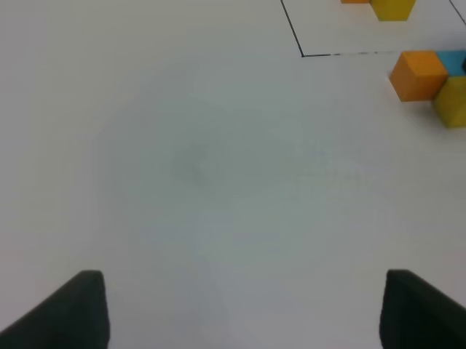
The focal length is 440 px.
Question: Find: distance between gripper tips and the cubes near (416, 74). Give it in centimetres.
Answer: 41.2 centimeters.

